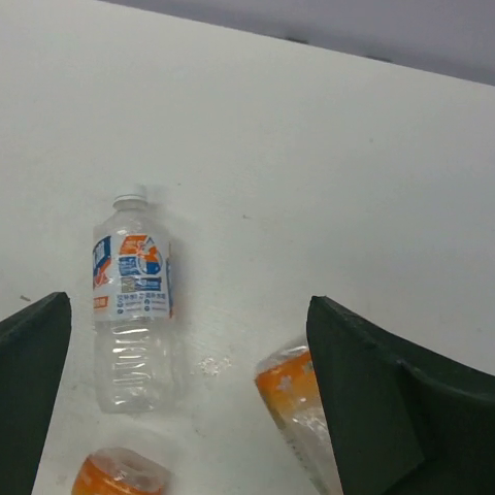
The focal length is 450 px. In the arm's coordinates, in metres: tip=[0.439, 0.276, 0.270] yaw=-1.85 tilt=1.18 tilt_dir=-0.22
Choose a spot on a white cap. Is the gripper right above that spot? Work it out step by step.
White cap: at (134, 191)
Going straight down, the gripper lands at: (234, 354)
Gap right in the image ~ -0.088 m
Gap up in the image ~ 0.147 m
Image right, in the arm's axes = (cos(yaw), sin(yaw)) = (cos(-1.85), sin(-1.85)) = (-0.276, -0.961)
Image up, in the arm's axes = (-sin(yaw), cos(yaw)) = (0.961, -0.276)
Move = gap right * image right + gap up * image up = -0.088 * (-0.276, -0.961) + 0.147 * (0.961, -0.276) = (0.166, 0.044) m
Target = tip + move = (0.439, 0.276) + (0.166, 0.044) = (0.605, 0.320) m
Distance to move = sqrt(0.166**2 + 0.044**2) = 0.172 m
Lined up (within 0.02 m)? 0.172 >= 0.02, so no
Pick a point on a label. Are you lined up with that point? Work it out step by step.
Label: at (131, 257)
Going straight down, the gripper lands at: (234, 354)
Gap right in the image ~ -0.078 m
Gap up in the image ~ 0.073 m
Image right, in the arm's axes = (cos(yaw), sin(yaw)) = (cos(-1.85), sin(-1.85)) = (-0.276, -0.961)
Image up, in the arm's axes = (-sin(yaw), cos(yaw)) = (0.961, -0.276)
Move = gap right * image right + gap up * image up = -0.078 * (-0.276, -0.961) + 0.073 * (0.961, -0.276) = (0.092, 0.055) m
Target = tip + move = (0.439, 0.276) + (0.092, 0.055) = (0.531, 0.331) m
Distance to move = sqrt(0.092**2 + 0.055**2) = 0.107 m
Lined up (within 0.02 m)? 0.107 >= 0.02, so no
